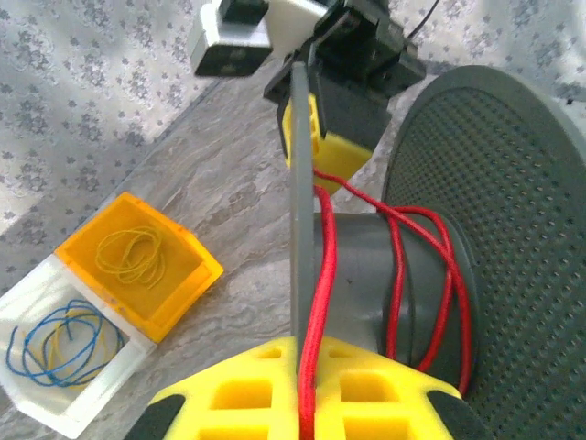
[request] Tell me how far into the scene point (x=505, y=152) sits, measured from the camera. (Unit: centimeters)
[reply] That's 11.1 centimeters.
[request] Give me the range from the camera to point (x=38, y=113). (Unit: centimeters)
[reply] Around 50.3 centimeters.
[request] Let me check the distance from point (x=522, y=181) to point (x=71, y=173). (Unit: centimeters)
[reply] I get 63.8 centimeters.
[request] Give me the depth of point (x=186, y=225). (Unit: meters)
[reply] Approximately 0.559 meters.
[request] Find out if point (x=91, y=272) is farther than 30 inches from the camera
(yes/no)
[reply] no
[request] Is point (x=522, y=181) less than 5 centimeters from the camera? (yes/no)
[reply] no
